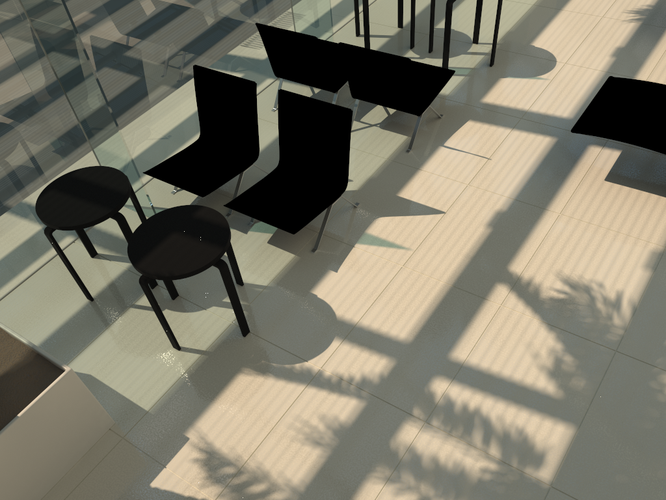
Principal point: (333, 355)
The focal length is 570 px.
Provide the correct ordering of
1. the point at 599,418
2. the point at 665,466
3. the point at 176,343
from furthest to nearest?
the point at 176,343 → the point at 599,418 → the point at 665,466

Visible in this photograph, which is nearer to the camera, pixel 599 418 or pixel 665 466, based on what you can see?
pixel 665 466

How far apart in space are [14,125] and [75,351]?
1.71 metres

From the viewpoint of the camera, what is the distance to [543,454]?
3.42 m

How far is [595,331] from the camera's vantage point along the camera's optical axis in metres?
3.92

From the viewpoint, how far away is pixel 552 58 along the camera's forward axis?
6.06 metres

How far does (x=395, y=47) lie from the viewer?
6508mm

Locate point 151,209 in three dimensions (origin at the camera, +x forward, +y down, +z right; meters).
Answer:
(4.95, -1.27, -1.58)

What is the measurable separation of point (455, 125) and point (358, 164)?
107cm

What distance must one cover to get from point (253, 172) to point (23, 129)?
1928mm

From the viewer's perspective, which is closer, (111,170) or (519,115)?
(111,170)

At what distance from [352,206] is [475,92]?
6.85 feet

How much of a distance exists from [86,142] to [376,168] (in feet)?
8.22

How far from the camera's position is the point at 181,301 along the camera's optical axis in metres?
4.45

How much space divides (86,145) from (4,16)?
3.47ft

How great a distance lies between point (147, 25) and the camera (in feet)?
15.5

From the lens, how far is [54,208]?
404 centimetres

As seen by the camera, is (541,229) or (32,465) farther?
(541,229)

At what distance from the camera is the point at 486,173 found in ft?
16.5

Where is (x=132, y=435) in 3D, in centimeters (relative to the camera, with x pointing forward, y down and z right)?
(377, 53, -133)

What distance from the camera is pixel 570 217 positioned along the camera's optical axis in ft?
15.1

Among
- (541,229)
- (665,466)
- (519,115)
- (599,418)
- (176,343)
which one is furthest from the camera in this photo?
(519,115)

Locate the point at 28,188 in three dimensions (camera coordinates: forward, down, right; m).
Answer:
(4.45, -1.31, -2.39)
